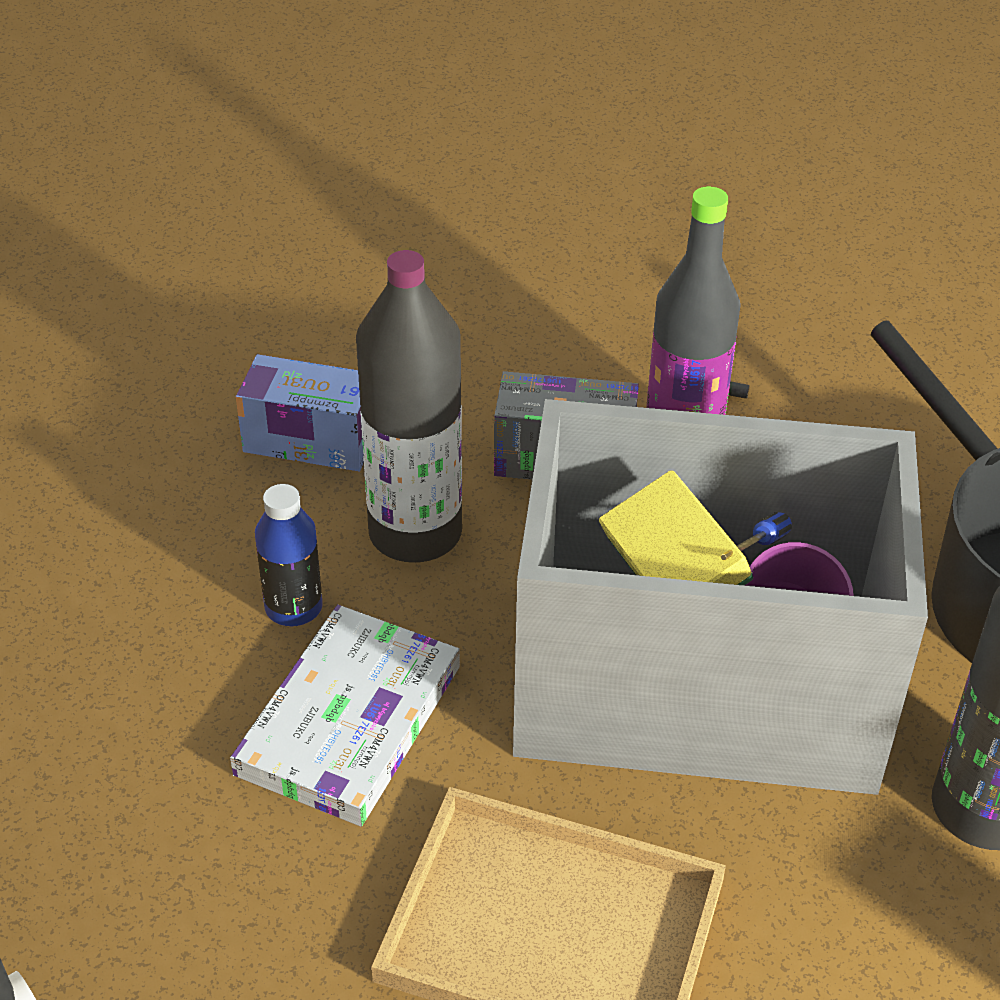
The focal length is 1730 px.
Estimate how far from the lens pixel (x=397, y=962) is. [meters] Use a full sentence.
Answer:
Pixel (x=397, y=962) appears at a camera distance of 1.30 metres.
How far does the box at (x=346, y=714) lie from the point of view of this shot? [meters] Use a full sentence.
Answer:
Seen from the camera, the box at (x=346, y=714) lies at a depth of 1.43 metres.
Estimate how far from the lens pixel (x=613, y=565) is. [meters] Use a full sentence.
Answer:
Measured from the camera, pixel (x=613, y=565) is 1.53 metres away.
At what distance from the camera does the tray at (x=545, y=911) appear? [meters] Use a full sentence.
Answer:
The camera depth at the tray at (x=545, y=911) is 1.33 metres.
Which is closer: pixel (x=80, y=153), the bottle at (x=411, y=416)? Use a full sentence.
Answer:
Measured from the camera, the closer of pixel (x=80, y=153) and the bottle at (x=411, y=416) is the bottle at (x=411, y=416).
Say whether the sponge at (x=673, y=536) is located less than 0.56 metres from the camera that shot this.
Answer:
nope
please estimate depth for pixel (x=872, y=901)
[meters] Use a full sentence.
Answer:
The range from the camera to pixel (x=872, y=901) is 1.34 metres.
